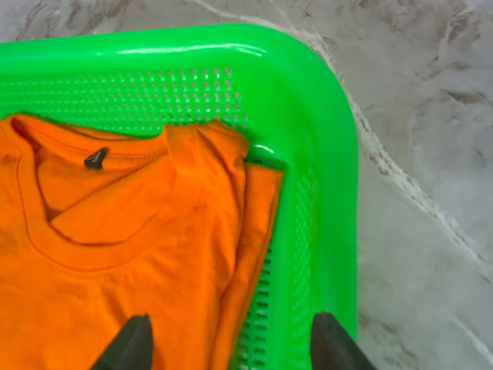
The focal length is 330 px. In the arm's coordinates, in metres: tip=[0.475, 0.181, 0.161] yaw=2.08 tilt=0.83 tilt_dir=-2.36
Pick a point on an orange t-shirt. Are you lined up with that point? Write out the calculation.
Orange t-shirt: at (79, 248)
Where the gripper would land if lowered straight down: (288, 296)
Error right in the image ≈ -0.141 m
Error up in the image ≈ 0.026 m
Image right, in the arm's axes = (cos(yaw), sin(yaw)) = (cos(2.08), sin(2.08)) = (-0.487, 0.873)
Image up, in the arm's axes = (-sin(yaw), cos(yaw)) = (-0.873, -0.487)
Move = error right × image right + error up × image up = -0.141 × (-0.487, 0.873) + 0.026 × (-0.873, -0.487) = (0.046, -0.136) m
New position = tip + move = (0.475, 0.181) + (0.046, -0.136) = (0.521, 0.045) m
Distance to move = √(0.046² + (-0.136)²) = 0.144 m
Lined up (within 0.02 m)? 0.144 ≥ 0.02, so no
